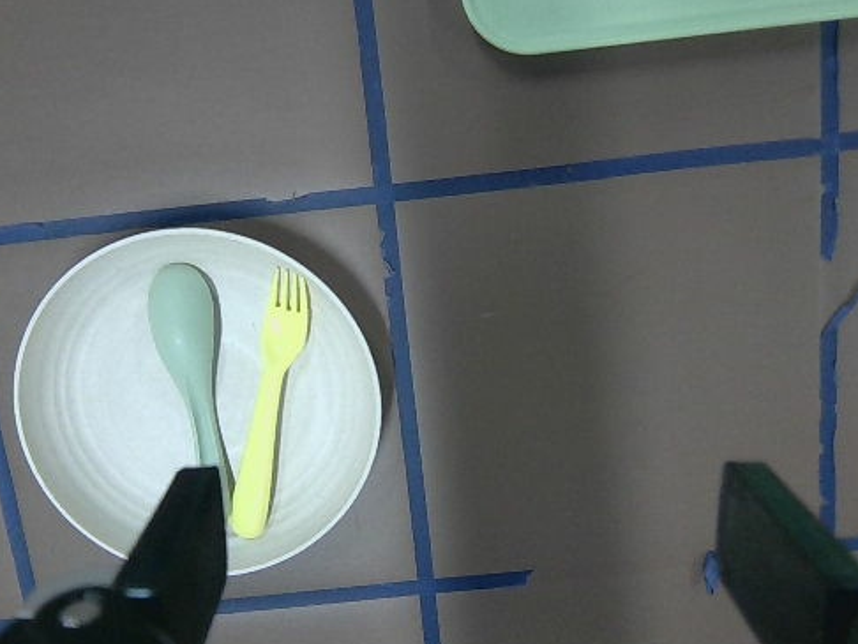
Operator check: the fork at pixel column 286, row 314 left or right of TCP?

Left.

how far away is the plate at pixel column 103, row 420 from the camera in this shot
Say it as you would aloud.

Four hundred sixty-eight millimetres.

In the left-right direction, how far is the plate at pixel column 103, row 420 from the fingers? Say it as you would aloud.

Left: one hundred ninety-two millimetres.

